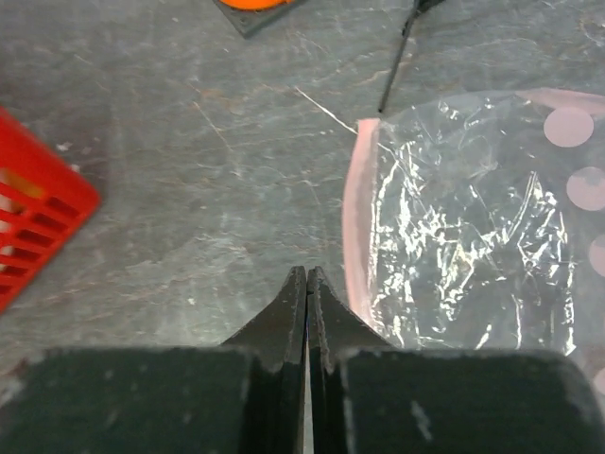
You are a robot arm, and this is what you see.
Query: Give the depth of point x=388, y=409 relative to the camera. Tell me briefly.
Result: From the viewpoint of this photo, point x=388, y=409 is 1.2 inches away.
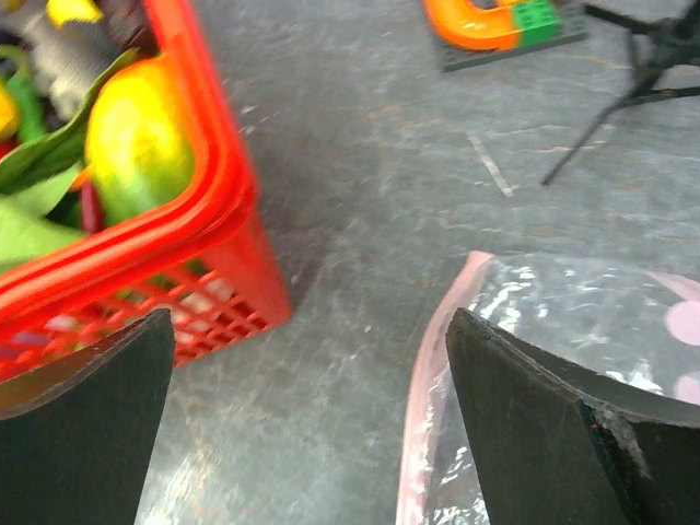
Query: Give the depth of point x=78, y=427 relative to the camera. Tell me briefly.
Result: From the viewpoint of this photo, point x=78, y=427 is 3.3 inches away.
